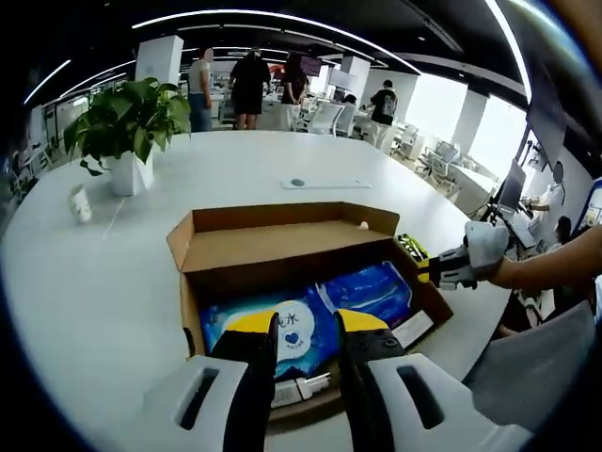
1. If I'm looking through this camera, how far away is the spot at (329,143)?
0.95m, roughly.
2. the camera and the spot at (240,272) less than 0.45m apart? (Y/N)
Y.
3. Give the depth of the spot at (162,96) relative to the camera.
0.31m, roughly.
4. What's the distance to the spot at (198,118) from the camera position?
2.05m.
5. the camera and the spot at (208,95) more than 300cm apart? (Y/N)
N.
